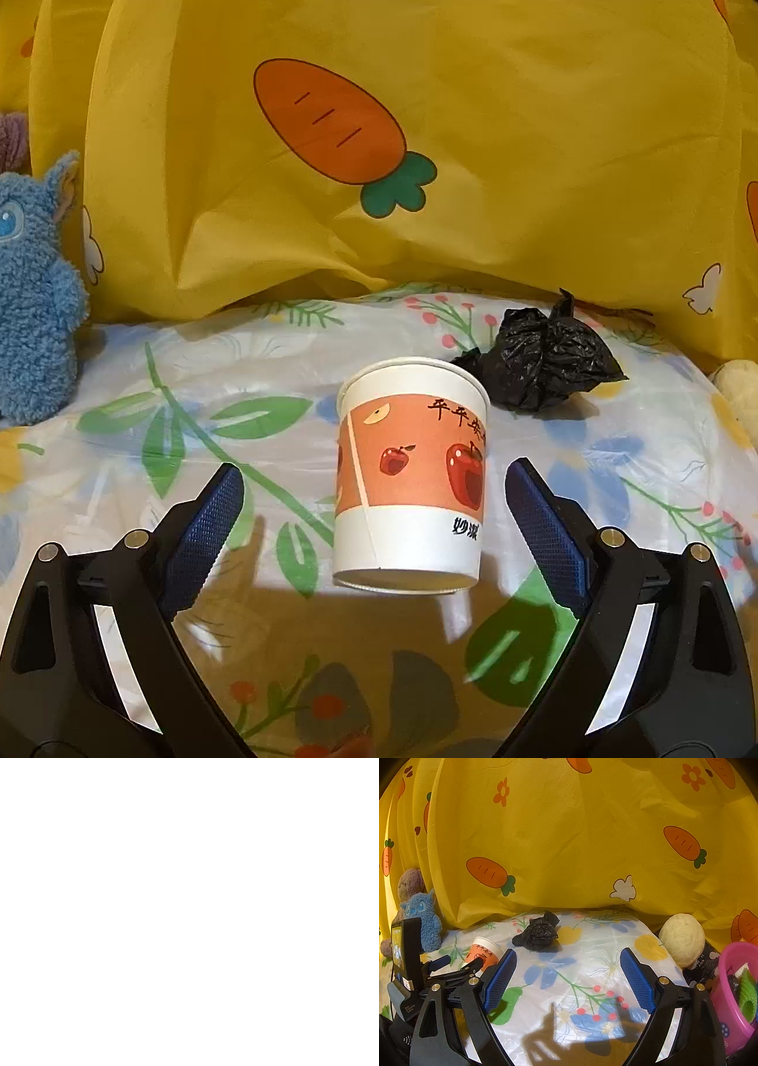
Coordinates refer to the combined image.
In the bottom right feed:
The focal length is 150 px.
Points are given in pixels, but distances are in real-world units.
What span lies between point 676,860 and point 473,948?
0.540 m

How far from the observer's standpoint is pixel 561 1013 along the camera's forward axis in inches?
6.98

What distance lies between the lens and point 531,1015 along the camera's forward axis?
0.175 metres

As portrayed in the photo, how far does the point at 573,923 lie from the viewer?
1.159 ft

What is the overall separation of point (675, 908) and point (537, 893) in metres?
0.399

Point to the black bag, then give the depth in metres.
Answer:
[537, 934], 0.278 metres

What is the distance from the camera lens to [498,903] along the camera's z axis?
41.2 cm

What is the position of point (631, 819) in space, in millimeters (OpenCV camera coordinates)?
(145, -213, 261)

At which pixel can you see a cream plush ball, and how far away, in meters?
(682, 939), 0.260 meters

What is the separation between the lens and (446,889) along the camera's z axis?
0.281 metres

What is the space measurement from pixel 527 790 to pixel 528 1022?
0.402 m

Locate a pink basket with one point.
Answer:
(729, 995)

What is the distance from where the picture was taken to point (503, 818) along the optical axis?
0.280 metres

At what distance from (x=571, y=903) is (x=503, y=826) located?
0.258 metres

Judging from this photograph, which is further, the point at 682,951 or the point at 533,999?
the point at 682,951

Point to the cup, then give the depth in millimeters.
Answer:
(484, 954), 226 millimeters

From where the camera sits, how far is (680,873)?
326 millimetres

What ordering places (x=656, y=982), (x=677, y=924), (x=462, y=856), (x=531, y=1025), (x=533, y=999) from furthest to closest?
(x=462, y=856), (x=677, y=924), (x=533, y=999), (x=531, y=1025), (x=656, y=982)

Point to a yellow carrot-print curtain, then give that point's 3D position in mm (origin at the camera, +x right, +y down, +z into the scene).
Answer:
(568, 841), at (3, -131, 244)

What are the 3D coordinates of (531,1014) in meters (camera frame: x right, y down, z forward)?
(-0.054, 0.152, 0.177)

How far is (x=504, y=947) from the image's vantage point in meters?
0.321
